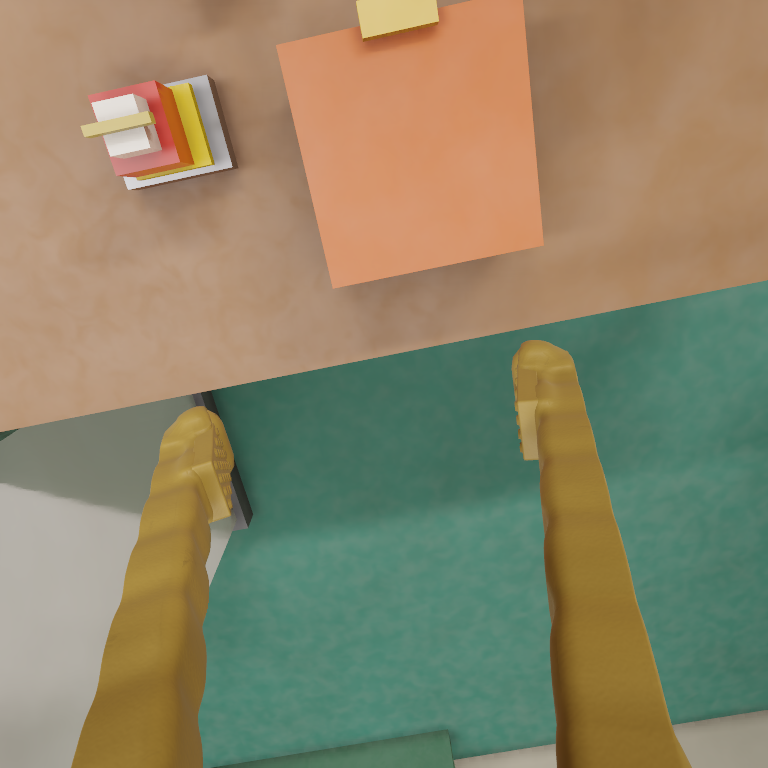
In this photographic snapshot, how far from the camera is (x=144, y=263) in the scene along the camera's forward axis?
41.1cm

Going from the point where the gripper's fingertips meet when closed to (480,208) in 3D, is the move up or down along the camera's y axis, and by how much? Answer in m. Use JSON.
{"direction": "up", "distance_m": 0.121}

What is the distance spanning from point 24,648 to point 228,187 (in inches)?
22.38

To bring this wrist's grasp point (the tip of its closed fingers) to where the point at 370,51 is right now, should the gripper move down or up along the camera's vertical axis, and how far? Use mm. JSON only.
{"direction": "up", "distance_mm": 202}

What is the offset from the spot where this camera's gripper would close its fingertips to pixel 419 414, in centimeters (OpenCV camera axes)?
(9.3, 6.8, 107.7)

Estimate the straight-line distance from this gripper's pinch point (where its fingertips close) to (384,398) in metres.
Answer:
1.061

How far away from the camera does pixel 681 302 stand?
1.169 m

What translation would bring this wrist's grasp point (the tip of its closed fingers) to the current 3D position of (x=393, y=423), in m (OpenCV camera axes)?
(0.029, 0.090, 1.084)

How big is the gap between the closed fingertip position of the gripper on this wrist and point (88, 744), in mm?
119

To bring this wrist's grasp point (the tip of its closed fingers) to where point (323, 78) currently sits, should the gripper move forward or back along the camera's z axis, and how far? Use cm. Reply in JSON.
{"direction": "forward", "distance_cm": 12.8}

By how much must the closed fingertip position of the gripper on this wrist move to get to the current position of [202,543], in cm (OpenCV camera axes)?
(-3.7, 3.0, -5.4)

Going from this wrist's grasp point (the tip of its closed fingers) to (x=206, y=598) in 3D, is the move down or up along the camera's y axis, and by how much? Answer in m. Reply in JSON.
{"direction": "down", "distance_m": 0.037}

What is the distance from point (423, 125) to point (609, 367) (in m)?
1.053

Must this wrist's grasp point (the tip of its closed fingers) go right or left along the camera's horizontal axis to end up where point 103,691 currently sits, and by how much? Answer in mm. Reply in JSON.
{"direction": "left", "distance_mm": 36}

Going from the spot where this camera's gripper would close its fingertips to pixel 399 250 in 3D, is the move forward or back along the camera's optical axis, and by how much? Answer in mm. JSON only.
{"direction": "forward", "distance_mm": 163}

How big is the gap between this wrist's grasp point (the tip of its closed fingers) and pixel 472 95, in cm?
23.3

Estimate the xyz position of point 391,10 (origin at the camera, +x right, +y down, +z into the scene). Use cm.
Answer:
(0.4, -21.0, 28.4)

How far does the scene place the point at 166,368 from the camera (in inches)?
17.42

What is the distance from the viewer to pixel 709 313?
1.179m

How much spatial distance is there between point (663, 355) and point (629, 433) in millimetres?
211
